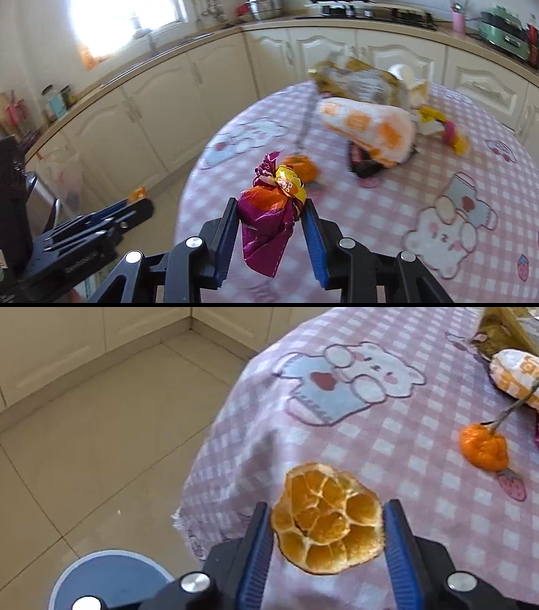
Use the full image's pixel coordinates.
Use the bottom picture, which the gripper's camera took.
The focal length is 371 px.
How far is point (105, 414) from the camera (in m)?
1.07
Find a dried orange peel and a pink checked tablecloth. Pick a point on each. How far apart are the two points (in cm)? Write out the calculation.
Dried orange peel: at (326, 528), depth ≈ 11.8 cm
Pink checked tablecloth: at (382, 439), depth ≈ 23.7 cm
Offset across the image ≈ 4.3 cm
Depth offset = 23.7 - 11.8 = 11.9 cm
Straight-line distance = √(offset across the image² + depth offset²) = √(4.3² + 11.9²) = 12.7 cm
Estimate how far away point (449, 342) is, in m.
0.39
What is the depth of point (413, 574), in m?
0.08
